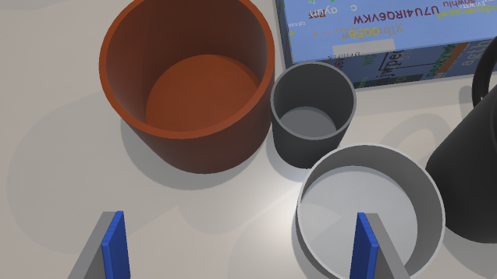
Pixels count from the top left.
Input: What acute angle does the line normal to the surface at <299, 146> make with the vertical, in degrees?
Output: 89°
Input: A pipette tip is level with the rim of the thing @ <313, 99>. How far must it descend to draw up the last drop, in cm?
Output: 6.1 cm
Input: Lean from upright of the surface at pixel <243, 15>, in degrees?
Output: 0°
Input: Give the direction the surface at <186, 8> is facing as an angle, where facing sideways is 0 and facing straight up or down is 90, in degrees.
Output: 0°
